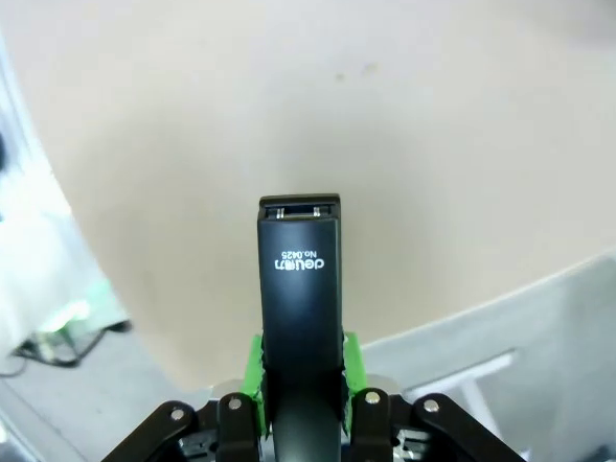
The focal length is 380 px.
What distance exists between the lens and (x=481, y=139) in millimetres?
275

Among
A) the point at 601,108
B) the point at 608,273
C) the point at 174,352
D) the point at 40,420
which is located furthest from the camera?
the point at 40,420

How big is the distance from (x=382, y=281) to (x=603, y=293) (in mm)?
1437

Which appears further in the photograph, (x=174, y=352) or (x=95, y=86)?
(x=174, y=352)

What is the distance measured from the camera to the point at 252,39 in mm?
257

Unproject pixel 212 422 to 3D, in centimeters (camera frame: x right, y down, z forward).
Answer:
(-2.7, 5.5, 9.7)

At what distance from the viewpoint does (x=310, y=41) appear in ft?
0.84

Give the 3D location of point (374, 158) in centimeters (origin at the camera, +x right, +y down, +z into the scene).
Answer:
(5.1, -5.6, 28.4)

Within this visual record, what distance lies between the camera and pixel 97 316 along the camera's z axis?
49.0 centimetres

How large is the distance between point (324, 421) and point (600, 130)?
0.34m

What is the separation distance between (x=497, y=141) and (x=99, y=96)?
1.079 ft

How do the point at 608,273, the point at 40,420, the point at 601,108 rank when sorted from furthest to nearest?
the point at 40,420, the point at 608,273, the point at 601,108

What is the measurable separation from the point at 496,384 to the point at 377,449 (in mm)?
1567

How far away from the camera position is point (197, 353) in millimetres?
350

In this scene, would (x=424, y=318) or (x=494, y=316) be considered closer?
(x=424, y=318)

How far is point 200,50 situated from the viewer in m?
0.26

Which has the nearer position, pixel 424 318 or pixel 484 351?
pixel 424 318

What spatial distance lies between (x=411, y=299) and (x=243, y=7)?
0.914ft

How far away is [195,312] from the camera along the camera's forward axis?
1.097 ft

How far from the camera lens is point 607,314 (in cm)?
121.1

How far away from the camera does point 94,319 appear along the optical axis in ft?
1.61

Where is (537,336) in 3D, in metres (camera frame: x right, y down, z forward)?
(0.893, 0.398, 1.247)

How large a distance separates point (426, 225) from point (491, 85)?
12.7cm
